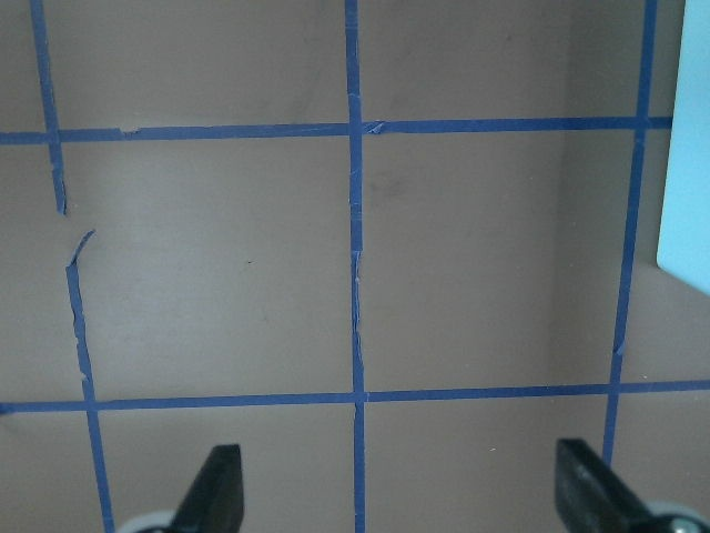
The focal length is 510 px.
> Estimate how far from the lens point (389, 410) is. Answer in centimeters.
About 47.8 centimeters
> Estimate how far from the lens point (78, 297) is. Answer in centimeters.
About 44.6 centimeters
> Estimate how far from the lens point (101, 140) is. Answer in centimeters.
About 41.7 centimeters
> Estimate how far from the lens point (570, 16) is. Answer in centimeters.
About 40.4 centimeters
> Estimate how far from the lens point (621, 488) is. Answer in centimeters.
About 11.6 centimeters
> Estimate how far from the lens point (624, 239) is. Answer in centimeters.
About 44.6 centimeters
